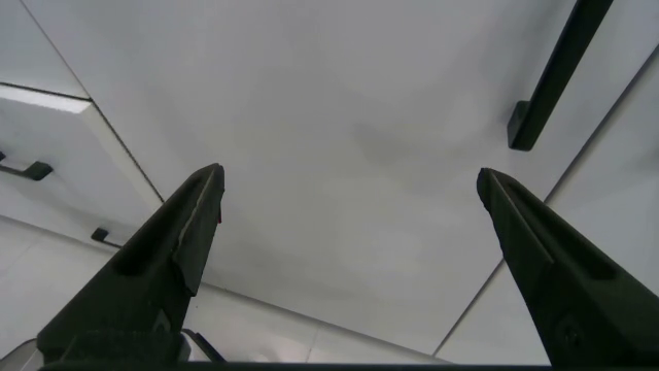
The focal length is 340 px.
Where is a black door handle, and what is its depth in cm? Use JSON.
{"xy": [557, 71], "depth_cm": 15.8}
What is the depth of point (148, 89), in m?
0.295
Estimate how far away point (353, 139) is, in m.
0.262
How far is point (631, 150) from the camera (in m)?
0.196
